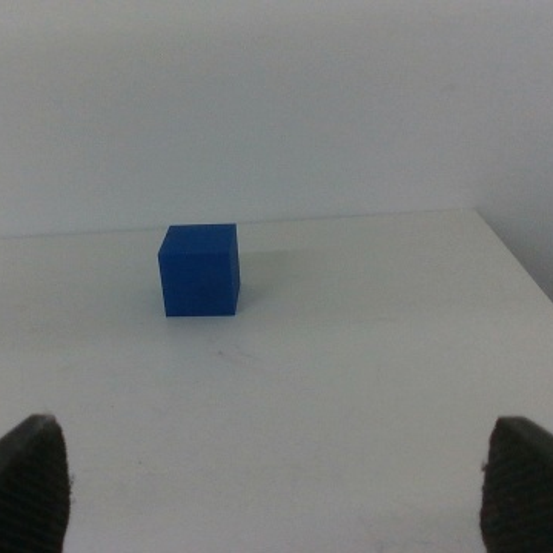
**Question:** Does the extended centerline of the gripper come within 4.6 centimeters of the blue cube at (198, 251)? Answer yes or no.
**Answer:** no

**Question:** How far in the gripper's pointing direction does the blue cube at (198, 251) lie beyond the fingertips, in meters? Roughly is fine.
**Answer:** 0.35 meters

